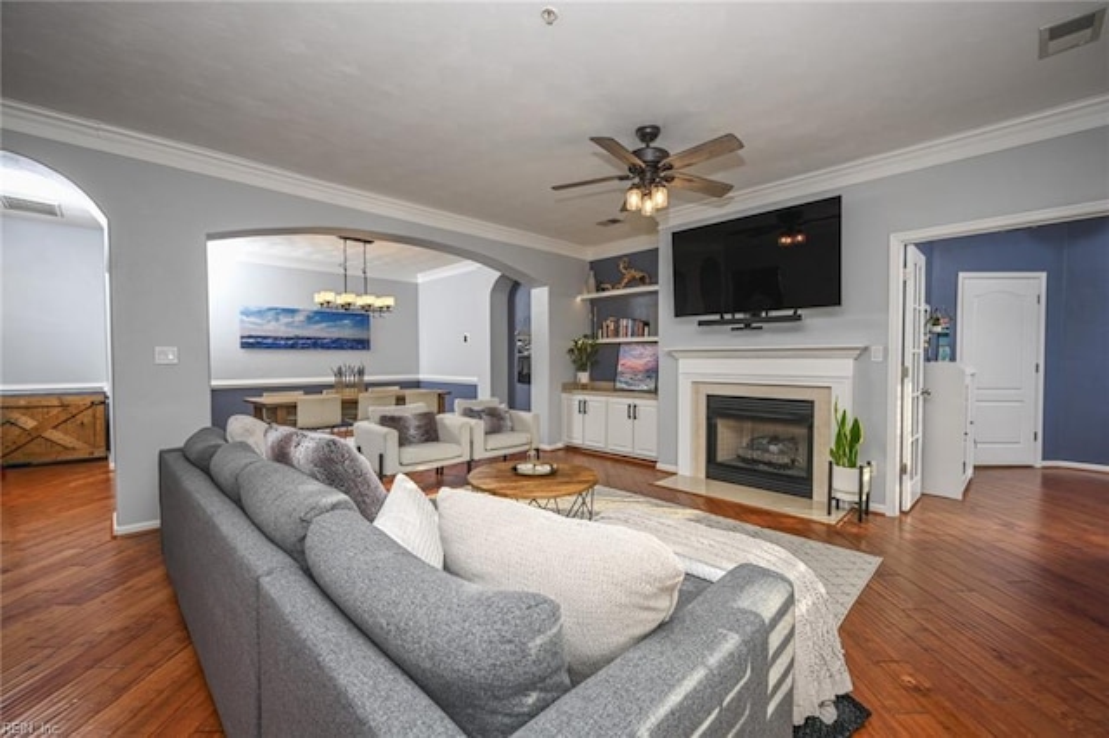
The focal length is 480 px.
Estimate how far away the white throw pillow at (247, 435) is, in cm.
269.7
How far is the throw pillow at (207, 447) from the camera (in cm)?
247.3
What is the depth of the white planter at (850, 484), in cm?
359.0
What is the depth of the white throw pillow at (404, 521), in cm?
124.7
